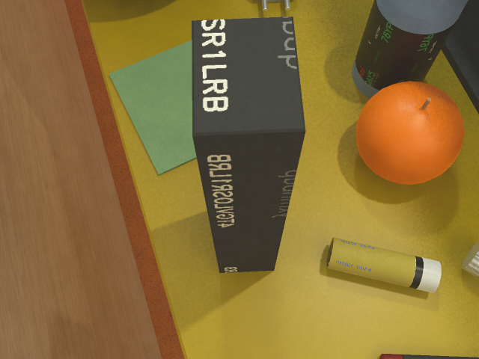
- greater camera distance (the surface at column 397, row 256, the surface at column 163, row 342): The surface at column 163, row 342
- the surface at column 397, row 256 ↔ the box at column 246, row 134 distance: 20cm
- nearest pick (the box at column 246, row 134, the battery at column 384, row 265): The box
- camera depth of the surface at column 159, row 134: 38cm
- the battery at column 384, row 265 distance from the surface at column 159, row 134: 19cm
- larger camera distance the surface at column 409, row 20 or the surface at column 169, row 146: The surface at column 169, row 146
